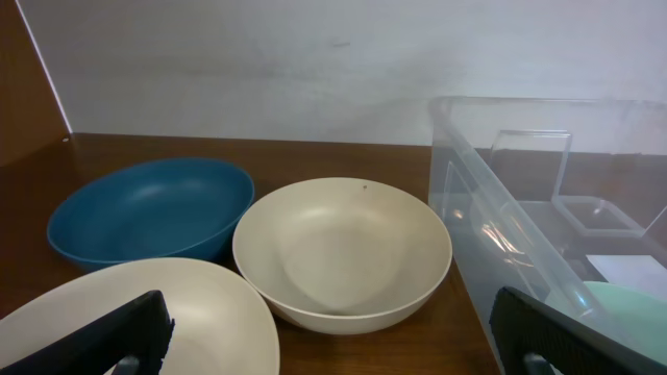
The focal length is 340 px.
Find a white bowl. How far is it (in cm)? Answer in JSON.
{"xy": [344, 244], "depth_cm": 37.3}
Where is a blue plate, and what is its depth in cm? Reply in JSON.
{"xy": [163, 208], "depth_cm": 42.7}
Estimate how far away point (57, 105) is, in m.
0.62
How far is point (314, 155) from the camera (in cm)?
57.6
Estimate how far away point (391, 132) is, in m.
0.61
